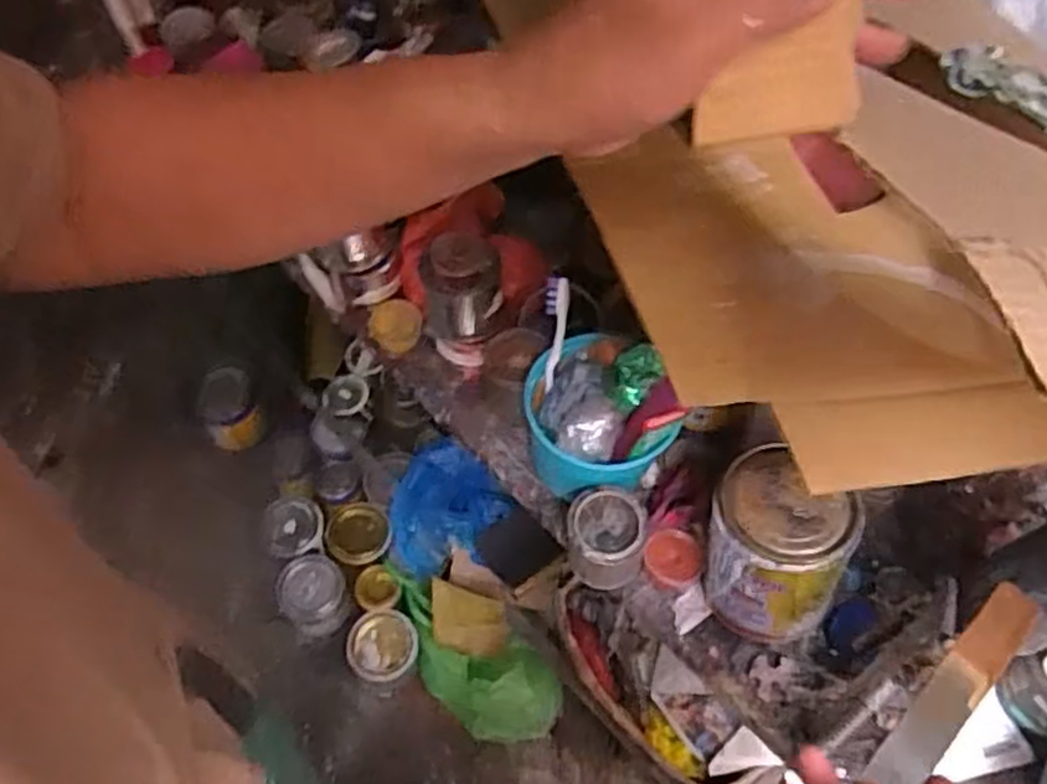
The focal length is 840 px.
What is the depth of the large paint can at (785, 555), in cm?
64.9
